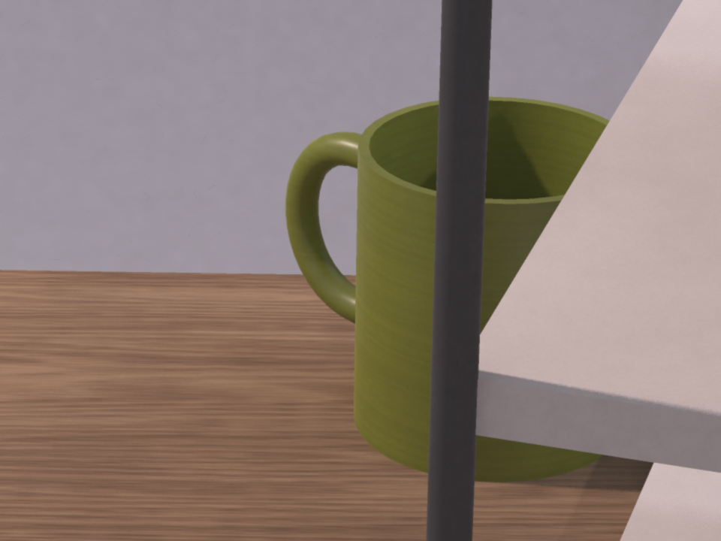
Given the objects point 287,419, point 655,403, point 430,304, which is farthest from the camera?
point 287,419

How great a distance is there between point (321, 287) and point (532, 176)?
72 millimetres

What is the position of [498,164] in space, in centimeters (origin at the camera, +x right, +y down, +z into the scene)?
(4.0, -3.1, 82.6)

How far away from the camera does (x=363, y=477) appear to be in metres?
0.79

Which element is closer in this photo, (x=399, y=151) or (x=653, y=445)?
(x=653, y=445)

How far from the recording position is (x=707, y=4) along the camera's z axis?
0.71 metres

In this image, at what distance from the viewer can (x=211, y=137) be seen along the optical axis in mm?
3489

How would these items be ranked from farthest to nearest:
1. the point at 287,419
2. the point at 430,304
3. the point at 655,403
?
1. the point at 287,419
2. the point at 430,304
3. the point at 655,403

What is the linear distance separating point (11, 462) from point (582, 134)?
0.19 metres

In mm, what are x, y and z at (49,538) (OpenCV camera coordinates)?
(-83, 71, 753)

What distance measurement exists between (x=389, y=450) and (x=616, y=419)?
284 millimetres

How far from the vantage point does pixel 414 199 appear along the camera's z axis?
29.83 inches

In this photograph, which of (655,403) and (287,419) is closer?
(655,403)

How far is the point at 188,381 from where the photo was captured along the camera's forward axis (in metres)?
0.84

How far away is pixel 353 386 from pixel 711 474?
0.398 feet

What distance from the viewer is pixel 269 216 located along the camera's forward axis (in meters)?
3.27

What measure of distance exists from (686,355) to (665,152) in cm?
10.0

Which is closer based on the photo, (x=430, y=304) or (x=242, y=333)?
(x=430, y=304)

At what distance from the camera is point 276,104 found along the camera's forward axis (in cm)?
359.2

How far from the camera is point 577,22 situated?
3.89 metres

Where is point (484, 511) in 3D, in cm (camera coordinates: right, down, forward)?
(3.4, 6.6, 77.0)

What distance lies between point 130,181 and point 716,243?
2.80 metres

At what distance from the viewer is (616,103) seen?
11.860 ft
